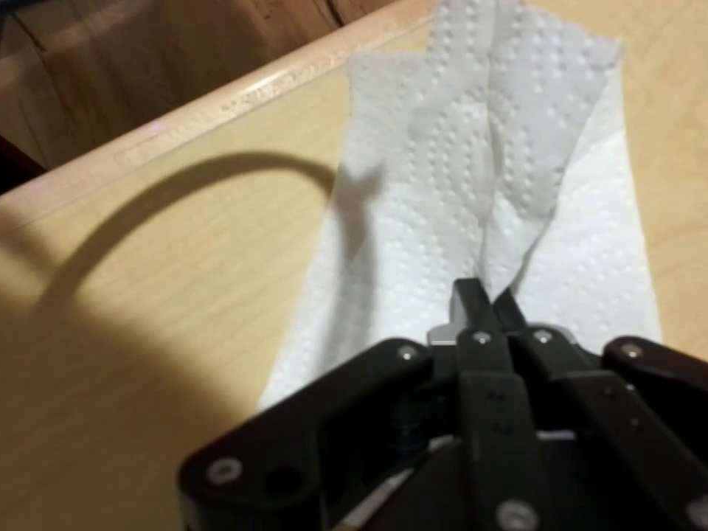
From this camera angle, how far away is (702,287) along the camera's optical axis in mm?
170

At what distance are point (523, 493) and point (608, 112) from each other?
0.456 feet

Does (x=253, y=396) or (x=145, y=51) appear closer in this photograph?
(x=253, y=396)

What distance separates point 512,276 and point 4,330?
0.553 ft

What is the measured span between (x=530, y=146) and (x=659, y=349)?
0.07 meters

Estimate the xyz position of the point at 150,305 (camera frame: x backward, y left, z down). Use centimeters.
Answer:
(-18.8, 6.9, 1.4)

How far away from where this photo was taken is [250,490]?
0.277ft

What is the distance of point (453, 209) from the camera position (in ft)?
0.55

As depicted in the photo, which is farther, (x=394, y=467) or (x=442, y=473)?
(x=394, y=467)

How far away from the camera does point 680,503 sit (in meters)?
0.07

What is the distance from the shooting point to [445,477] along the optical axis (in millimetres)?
86

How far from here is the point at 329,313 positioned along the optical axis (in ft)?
0.59

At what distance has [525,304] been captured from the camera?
0.16m

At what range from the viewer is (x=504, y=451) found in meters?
0.08

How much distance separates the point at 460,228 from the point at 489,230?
13 millimetres

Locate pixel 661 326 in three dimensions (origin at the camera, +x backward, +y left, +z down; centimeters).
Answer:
(-16.8, -9.9, 2.0)

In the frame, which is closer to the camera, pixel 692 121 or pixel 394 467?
pixel 394 467

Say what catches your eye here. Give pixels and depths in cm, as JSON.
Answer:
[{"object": "white paper towel", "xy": [453, 184], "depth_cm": 16.7}]
